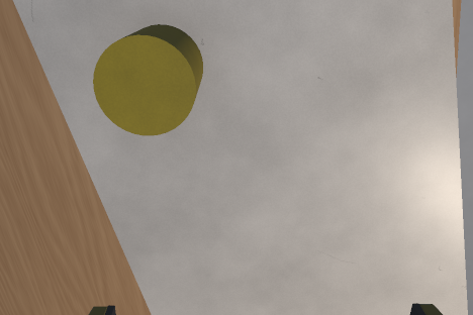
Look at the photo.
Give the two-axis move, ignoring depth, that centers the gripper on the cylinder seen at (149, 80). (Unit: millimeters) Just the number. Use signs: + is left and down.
42, -39

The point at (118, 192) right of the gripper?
no

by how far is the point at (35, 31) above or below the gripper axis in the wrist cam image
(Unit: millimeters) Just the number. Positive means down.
-54

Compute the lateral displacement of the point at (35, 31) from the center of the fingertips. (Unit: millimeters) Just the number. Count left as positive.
109

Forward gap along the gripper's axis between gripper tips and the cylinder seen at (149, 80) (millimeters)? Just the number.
91

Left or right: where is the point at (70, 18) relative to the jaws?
left

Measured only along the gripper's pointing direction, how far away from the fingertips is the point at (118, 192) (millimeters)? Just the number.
141

